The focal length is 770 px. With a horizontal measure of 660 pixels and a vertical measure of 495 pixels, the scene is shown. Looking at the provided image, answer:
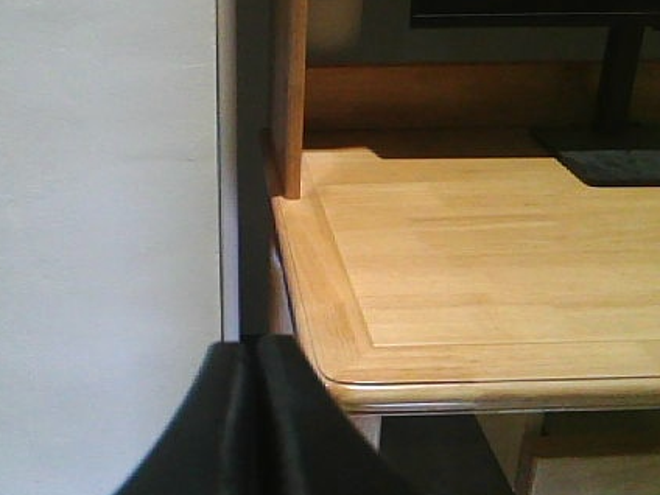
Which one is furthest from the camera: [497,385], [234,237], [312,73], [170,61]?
[312,73]

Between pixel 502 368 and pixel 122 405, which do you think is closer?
pixel 502 368

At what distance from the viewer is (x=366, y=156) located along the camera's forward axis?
34.44 inches

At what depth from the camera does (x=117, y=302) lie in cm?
77.7

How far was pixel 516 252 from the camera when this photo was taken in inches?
26.38

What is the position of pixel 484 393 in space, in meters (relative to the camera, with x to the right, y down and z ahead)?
(0.095, 0.090, 0.505)

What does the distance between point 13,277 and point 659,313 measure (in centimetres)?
57.2

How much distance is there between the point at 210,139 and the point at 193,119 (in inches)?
0.99

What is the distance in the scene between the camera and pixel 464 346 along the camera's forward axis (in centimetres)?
54.0

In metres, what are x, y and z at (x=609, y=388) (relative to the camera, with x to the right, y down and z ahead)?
(0.173, 0.087, 0.517)

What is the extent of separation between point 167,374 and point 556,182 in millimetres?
450

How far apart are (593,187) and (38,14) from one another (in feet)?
1.834

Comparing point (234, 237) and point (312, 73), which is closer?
point (234, 237)

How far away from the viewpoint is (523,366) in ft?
1.715

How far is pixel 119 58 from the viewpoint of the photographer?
66.9 cm

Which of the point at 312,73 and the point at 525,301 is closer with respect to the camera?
the point at 525,301

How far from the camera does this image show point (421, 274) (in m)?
0.628

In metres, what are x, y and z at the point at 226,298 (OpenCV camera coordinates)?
(-0.107, 0.053, 0.799)

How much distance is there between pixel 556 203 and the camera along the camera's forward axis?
77.0 centimetres

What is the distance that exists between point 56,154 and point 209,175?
0.145 meters

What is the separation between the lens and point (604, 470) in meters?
0.559

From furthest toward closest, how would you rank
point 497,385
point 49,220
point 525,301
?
1. point 49,220
2. point 525,301
3. point 497,385

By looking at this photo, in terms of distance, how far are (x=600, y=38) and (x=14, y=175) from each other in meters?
0.732
